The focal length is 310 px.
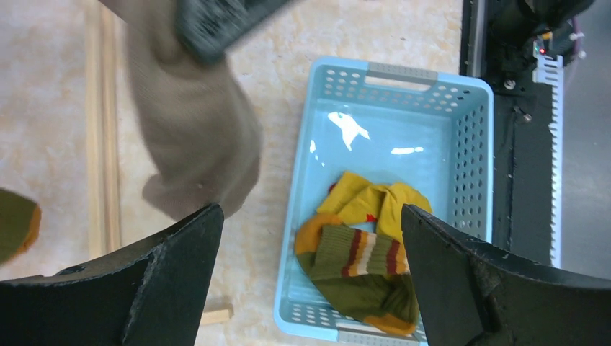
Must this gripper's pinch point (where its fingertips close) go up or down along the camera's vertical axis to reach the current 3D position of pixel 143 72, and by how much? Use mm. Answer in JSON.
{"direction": "up", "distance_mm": 45}

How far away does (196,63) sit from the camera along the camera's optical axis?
8.0cm

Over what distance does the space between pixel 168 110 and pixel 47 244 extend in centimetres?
43.2

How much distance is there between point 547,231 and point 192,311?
451mm

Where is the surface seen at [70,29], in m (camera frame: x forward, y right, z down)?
(0.448, -0.349, -0.208)

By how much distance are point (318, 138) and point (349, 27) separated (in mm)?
179

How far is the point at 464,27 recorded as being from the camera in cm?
46.2

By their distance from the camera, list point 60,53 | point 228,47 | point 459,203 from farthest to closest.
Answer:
point 60,53, point 459,203, point 228,47

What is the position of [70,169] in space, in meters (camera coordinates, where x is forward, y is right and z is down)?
(0.408, -0.318, -0.005)

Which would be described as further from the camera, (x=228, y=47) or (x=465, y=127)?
(x=465, y=127)

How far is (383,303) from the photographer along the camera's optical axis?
366 mm

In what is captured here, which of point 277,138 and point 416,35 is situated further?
point 416,35

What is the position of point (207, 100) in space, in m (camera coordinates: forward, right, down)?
(0.089, -0.030, -0.021)

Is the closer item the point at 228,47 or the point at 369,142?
the point at 228,47

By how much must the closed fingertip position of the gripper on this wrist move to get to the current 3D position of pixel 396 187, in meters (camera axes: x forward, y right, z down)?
(0.221, 0.102, -0.002)

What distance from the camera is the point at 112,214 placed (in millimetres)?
392

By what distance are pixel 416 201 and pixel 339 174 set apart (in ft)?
0.33

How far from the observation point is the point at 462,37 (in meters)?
0.46

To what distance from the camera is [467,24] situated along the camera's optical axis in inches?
18.22

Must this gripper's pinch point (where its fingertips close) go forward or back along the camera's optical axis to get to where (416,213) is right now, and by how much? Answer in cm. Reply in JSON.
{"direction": "back", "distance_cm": 2.0}

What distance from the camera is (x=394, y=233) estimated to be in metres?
0.38

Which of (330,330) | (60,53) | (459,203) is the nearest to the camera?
(330,330)

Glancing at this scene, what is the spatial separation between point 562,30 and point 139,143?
2.064 feet

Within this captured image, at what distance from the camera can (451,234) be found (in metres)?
0.10

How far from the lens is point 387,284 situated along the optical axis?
0.37 m

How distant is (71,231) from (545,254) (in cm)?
60.3

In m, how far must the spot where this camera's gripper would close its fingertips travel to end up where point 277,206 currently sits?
0.26
